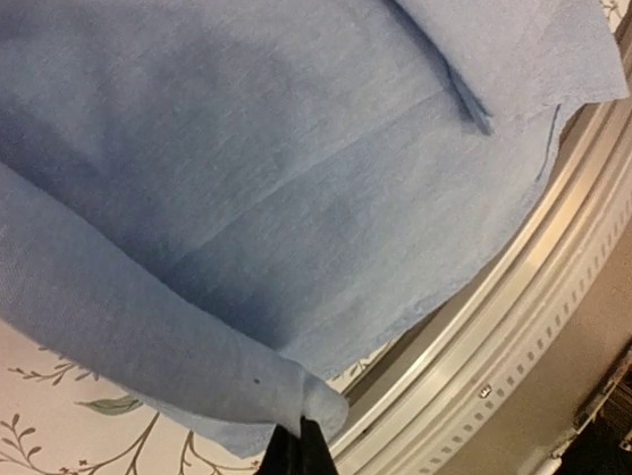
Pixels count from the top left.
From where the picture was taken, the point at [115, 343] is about 9.0 centimetres away.
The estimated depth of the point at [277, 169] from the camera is 11.2 centimetres.
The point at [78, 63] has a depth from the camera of 7.8 centimetres.
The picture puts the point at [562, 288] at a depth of 22.2 centimetres.
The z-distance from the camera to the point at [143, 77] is 8.7 centimetres.
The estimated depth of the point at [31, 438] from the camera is 10.8 centimetres.
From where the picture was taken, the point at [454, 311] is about 17.8 centimetres away.
